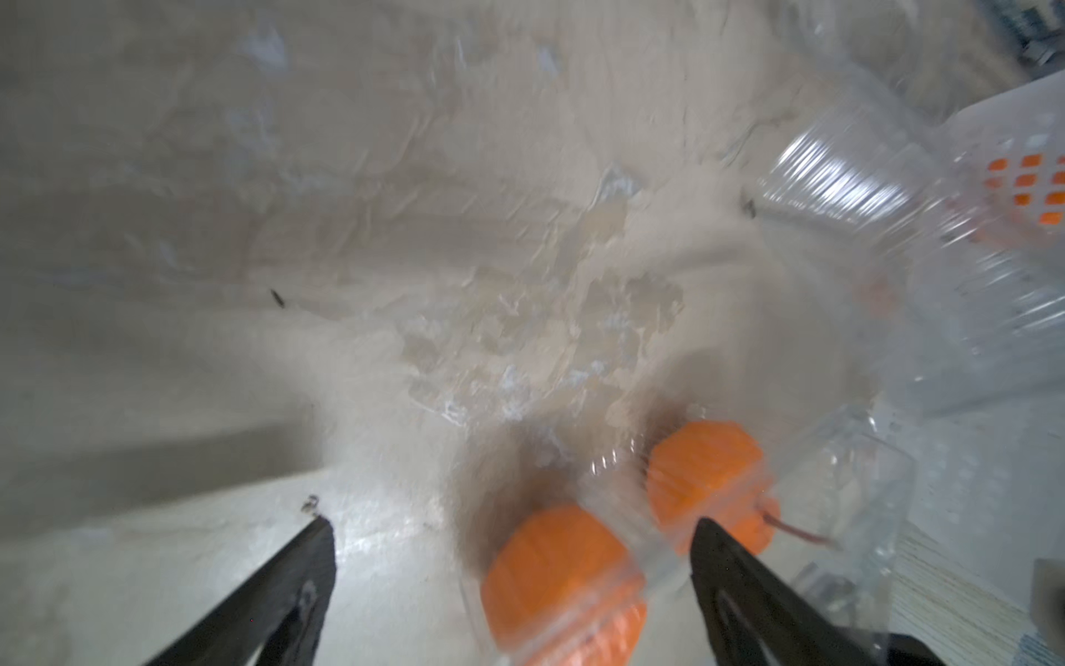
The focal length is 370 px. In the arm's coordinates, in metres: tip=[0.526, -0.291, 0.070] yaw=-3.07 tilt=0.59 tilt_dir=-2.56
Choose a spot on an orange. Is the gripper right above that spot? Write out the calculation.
Orange: at (541, 570)
Spot straight below the gripper: (455, 455)
Error right in the image ~ 0.022 m
Error up in the image ~ -0.037 m
Image right, in the arm's axes = (cos(yaw), sin(yaw)) = (cos(-3.07), sin(-3.07)) = (-0.997, -0.072)
Image up, in the arm's axes = (-sin(yaw), cos(yaw)) = (0.072, -0.997)
Move = error right * image right + error up * image up = 0.022 * (-0.997, -0.072) + (-0.037) * (0.072, -0.997) = (-0.025, 0.035) m
New position = tip + move = (0.526, -0.291) + (-0.025, 0.035) = (0.501, -0.256) m
Distance to move = sqrt((-0.025)**2 + 0.035**2) = 0.043 m
Lined up (within 0.02 m)? 0.043 >= 0.02, so no
